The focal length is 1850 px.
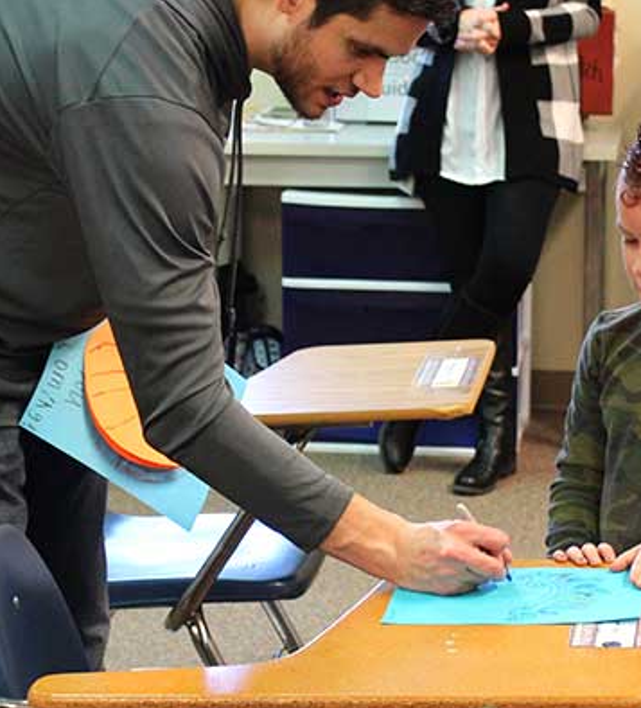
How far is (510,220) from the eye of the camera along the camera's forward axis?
13.9ft

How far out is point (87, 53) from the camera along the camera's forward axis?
159cm

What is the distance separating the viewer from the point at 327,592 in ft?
12.0

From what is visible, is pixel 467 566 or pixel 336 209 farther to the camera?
pixel 336 209

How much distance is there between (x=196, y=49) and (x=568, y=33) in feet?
8.89

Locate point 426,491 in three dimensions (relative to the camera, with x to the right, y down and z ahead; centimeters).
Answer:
(25, 32, 428)

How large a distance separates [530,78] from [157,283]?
2.77m

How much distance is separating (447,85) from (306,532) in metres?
2.73

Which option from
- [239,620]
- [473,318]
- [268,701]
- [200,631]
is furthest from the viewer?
[473,318]

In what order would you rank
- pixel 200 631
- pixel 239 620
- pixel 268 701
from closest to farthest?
pixel 268 701
pixel 200 631
pixel 239 620

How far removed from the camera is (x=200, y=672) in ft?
4.80

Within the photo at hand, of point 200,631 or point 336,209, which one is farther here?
point 336,209

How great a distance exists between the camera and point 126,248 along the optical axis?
157 cm

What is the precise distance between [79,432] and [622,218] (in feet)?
1.91

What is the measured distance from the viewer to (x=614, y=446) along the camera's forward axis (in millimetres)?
1871

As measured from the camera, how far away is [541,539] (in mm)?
3899

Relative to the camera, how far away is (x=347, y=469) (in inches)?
176

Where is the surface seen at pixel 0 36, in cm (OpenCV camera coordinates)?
(-29, -29, 168)

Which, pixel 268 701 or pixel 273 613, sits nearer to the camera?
pixel 268 701

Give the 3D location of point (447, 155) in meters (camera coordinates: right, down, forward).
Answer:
(0.29, -0.46, 4.26)

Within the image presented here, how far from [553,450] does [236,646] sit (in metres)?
1.51

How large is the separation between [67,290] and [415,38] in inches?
16.3

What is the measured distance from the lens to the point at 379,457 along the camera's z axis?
14.8ft
